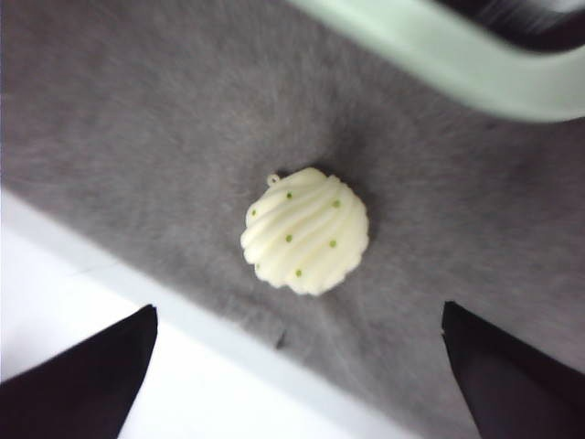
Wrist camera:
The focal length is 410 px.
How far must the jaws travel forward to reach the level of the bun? 54 millimeters.
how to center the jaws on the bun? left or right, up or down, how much Right: 2 millimeters and up: 6 millimeters.
